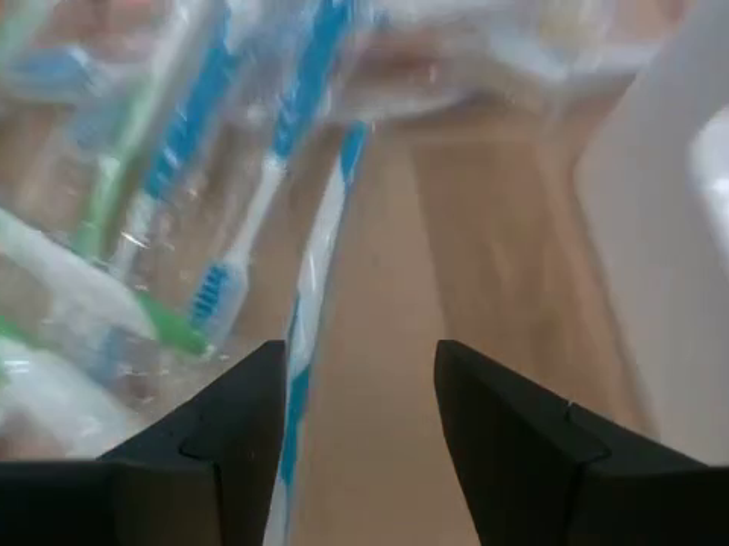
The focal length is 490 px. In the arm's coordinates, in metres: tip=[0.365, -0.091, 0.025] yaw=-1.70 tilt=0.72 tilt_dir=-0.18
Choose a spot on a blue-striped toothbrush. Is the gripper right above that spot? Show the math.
Blue-striped toothbrush: at (313, 305)
Spot straight below the gripper: (352, 388)
Offset right in the picture: about -0.011 m
Offset up in the picture: about 0.025 m
Picture right, in the arm's axes = (cos(yaw), sin(yaw)) = (cos(-1.70), sin(-1.70)) = (-0.129, -0.992)
Picture up, in the arm's axes = (-sin(yaw), cos(yaw)) = (0.992, -0.129)
Move = offset right * picture right + offset up * picture up = -0.011 * (-0.129, -0.992) + 0.025 * (0.992, -0.129) = (0.026, 0.008) m
Target = tip + move = (0.365, -0.091) + (0.026, 0.008) = (0.391, -0.083) m
Length of the move = sqrt(0.026^2 + 0.008^2) = 0.027 m
Lined up (within 0.02 m)? 0.027 >= 0.02, so no
